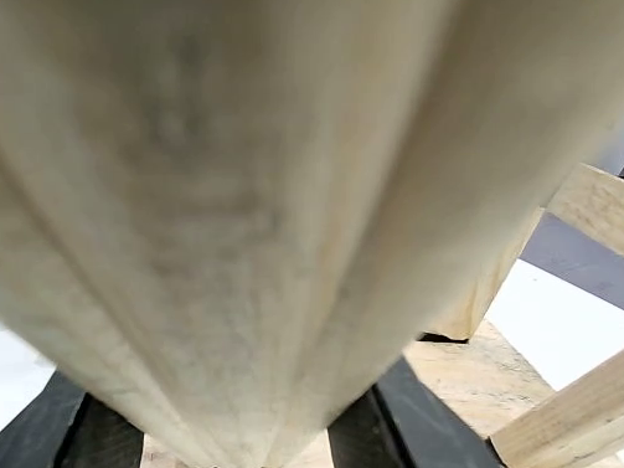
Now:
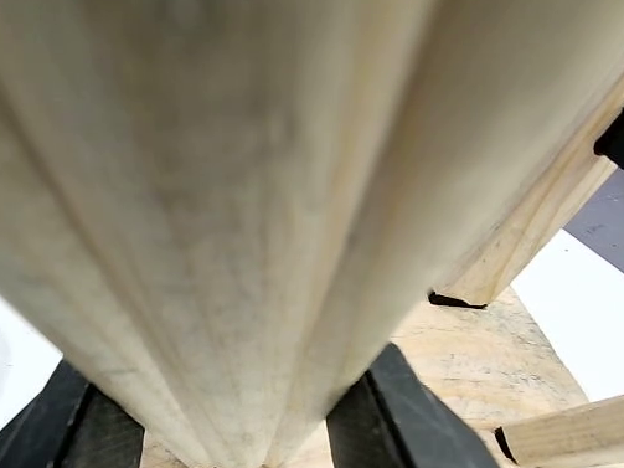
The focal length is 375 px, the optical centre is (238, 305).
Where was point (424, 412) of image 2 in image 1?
on the gripper
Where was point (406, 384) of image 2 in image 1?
on the gripper
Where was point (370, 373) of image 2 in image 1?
on the gripper
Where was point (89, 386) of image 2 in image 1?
on the gripper
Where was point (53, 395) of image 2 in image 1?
on the gripper
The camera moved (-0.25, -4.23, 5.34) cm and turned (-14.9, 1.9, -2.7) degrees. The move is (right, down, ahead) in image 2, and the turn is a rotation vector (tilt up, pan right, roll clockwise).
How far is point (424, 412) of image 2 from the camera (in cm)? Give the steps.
Same point in image 1: it moves with the camera, so can't triangulate
Depth ≈ 6.0 cm
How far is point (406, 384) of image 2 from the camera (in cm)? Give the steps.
Same point in image 1: it moves with the camera, so can't triangulate
Depth ≈ 6.3 cm
